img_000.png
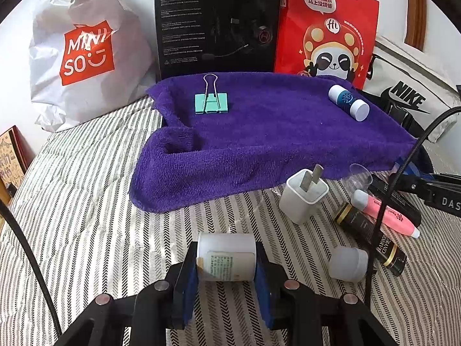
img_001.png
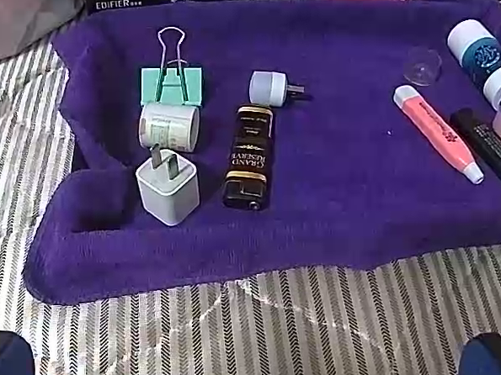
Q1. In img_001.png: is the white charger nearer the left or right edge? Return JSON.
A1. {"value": "left"}

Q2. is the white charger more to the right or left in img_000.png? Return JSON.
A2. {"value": "right"}

